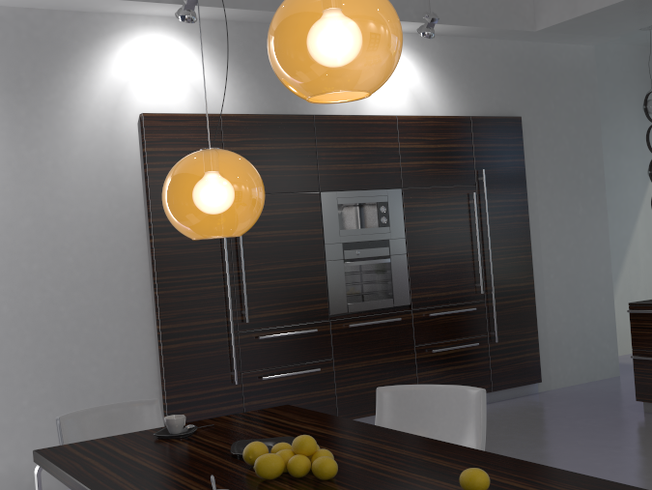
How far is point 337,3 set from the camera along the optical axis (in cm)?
212

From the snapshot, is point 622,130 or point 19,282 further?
point 622,130

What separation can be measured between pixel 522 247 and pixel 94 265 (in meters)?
3.90

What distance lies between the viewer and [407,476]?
2487 mm

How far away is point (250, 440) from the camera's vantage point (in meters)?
3.04

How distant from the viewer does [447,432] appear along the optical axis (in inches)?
150

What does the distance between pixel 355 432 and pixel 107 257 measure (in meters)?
3.17

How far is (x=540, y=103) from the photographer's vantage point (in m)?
8.06

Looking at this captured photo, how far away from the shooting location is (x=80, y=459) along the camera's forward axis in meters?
2.98

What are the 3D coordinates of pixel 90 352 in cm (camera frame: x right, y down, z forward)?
(-159, 72, 569)

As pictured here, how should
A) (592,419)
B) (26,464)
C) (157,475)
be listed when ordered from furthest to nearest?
(592,419) > (26,464) > (157,475)

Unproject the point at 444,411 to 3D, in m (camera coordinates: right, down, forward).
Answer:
(0.53, 0.74, 3.85)

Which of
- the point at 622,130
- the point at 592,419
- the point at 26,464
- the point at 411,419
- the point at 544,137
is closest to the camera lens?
the point at 411,419

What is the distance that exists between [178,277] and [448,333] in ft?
8.18

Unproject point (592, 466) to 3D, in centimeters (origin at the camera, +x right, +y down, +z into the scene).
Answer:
(163, 136, 534)

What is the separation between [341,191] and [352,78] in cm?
460

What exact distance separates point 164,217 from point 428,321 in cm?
246

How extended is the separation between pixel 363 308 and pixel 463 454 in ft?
13.6

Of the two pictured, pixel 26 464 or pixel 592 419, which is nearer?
pixel 26 464

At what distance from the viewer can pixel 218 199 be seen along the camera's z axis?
2802 mm

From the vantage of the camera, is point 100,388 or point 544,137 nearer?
point 100,388

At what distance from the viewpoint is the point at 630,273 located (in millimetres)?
9926

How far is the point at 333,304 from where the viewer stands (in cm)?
668
